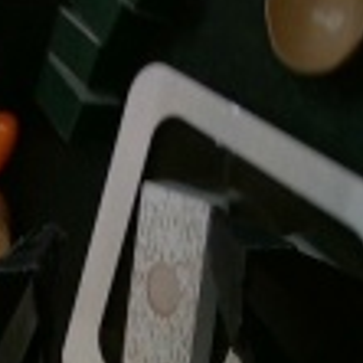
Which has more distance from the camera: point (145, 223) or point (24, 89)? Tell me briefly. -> Looks like point (24, 89).
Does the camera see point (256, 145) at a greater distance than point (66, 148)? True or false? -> False.
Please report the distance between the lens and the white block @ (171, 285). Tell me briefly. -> I'd say 23.5 cm.
